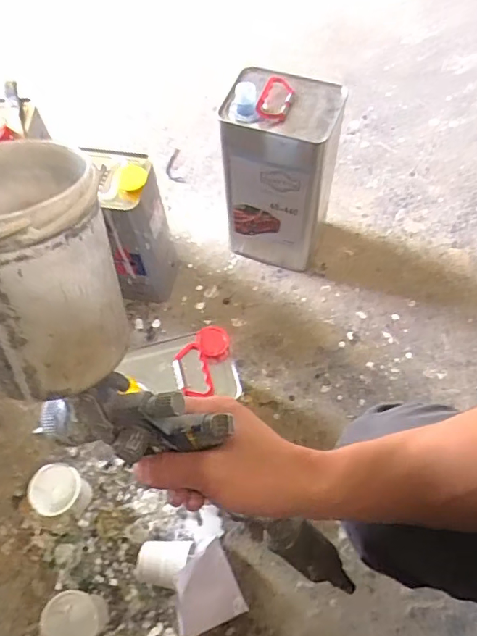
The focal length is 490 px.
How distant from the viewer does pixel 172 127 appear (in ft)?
3.420

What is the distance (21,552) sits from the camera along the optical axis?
2.322 feet

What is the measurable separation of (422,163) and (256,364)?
56.2 centimetres

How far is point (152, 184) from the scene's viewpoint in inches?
27.61

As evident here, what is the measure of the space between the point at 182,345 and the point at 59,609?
36.8cm

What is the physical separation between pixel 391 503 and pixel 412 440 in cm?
4.5

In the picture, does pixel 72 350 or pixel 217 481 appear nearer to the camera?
pixel 72 350

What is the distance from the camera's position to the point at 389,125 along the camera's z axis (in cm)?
106.0

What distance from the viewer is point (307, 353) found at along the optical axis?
833 millimetres

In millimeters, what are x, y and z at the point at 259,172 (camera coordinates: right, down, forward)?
(31, -216, 725)

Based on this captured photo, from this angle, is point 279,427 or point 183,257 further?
point 183,257

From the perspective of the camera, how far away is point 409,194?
98.2 cm

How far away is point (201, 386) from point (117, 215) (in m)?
0.271

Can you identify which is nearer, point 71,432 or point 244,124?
point 71,432

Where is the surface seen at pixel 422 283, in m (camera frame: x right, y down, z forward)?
(0.335, -0.062, 0.890)

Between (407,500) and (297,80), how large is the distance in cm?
59.9

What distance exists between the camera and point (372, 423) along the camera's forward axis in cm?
43.7

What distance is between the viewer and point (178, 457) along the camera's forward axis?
316 mm

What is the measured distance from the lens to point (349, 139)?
1054 millimetres

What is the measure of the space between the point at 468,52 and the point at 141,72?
2.476 feet

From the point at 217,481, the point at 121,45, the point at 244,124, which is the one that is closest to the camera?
the point at 217,481

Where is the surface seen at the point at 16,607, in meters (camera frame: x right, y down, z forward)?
(-0.306, 0.399, 0.677)

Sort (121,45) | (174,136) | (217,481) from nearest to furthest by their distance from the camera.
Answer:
(217,481) < (121,45) < (174,136)
